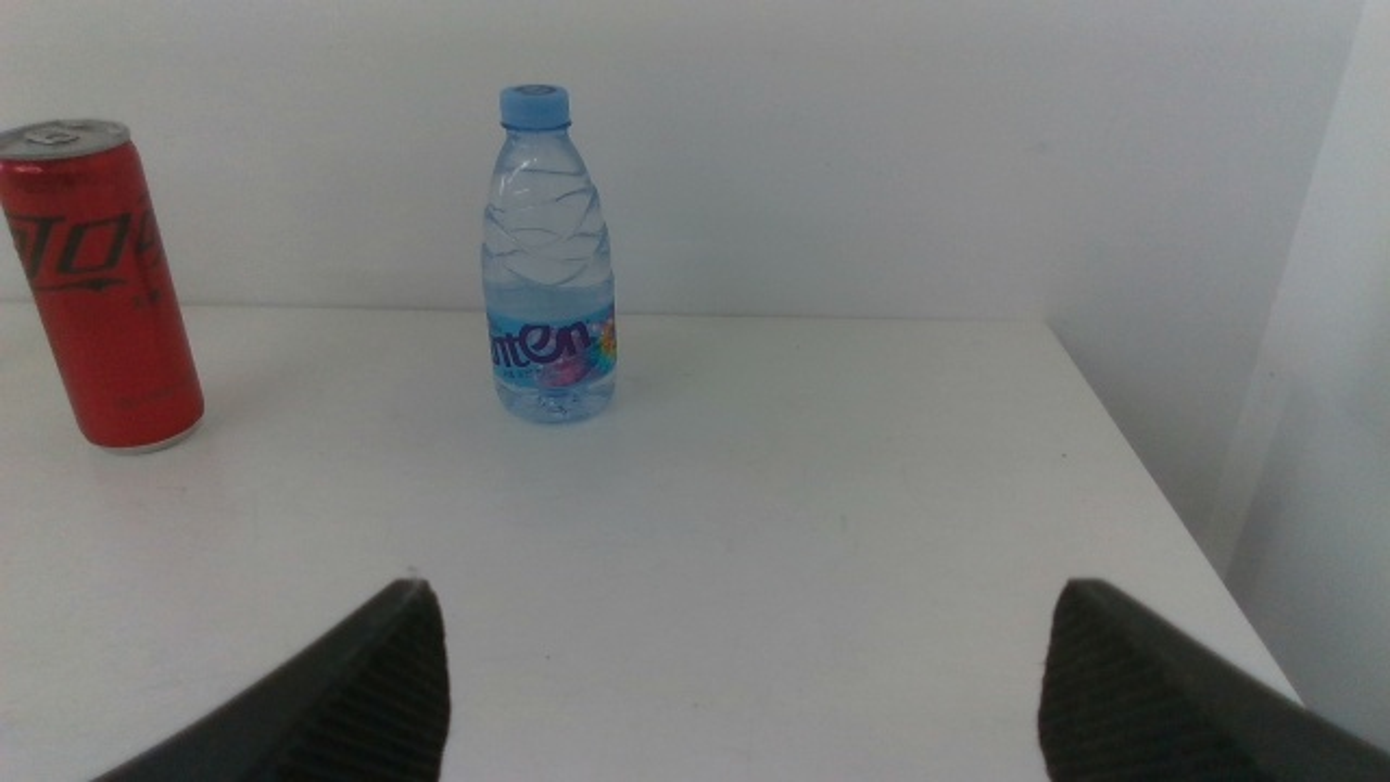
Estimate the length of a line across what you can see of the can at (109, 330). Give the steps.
True size ≈ 15.9 cm
Edge pixels: (54, 119), (141, 449)
Size in the image = √((141 - 54)² + (449 - 119)²) = 341 px
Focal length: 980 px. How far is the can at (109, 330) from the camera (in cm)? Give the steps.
Depth = focal length × true size / size in the image = 980 × 15.9 / 341 = 45.7 cm
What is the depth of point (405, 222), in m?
0.632
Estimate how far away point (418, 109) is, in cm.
59.6
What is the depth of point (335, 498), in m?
0.458
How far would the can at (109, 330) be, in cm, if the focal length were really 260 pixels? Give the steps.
Depth = focal length × true size / size in the image = 260 × 15.9 / 341 = 12.1 cm
